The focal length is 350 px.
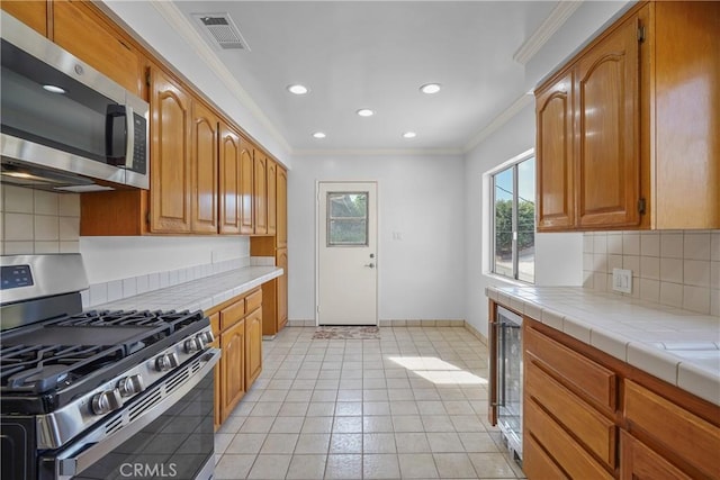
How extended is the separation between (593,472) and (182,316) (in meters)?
1.72

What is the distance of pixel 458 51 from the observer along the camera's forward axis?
222 cm

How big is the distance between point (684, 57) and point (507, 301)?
126 cm

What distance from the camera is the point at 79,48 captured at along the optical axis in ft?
4.36

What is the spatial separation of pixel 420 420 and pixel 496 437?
0.49m

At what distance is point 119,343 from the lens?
116cm

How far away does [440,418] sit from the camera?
2461 millimetres

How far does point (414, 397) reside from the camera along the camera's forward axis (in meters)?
2.78

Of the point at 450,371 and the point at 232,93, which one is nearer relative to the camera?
the point at 232,93

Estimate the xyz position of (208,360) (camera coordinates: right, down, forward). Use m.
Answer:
(-0.67, 0.53, 1.57)

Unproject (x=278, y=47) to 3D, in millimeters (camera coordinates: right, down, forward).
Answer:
(-501, -1182, 2182)

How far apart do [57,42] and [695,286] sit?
2.64 m

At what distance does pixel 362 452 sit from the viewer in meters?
2.09

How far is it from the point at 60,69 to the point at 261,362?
256 centimetres

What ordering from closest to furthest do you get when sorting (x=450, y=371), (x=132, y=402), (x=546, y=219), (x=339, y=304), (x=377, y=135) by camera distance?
(x=132, y=402), (x=546, y=219), (x=450, y=371), (x=377, y=135), (x=339, y=304)

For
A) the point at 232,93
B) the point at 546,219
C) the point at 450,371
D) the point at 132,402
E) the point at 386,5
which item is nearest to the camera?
the point at 132,402

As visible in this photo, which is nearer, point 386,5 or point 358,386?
point 386,5

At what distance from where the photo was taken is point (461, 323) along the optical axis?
488 cm

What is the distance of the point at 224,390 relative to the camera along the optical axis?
224 cm

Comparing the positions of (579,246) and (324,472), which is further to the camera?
(579,246)

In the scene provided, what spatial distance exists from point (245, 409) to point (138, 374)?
5.56ft

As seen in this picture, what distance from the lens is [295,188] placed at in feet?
16.1

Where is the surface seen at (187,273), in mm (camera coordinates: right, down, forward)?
(-1332, 260, 2738)
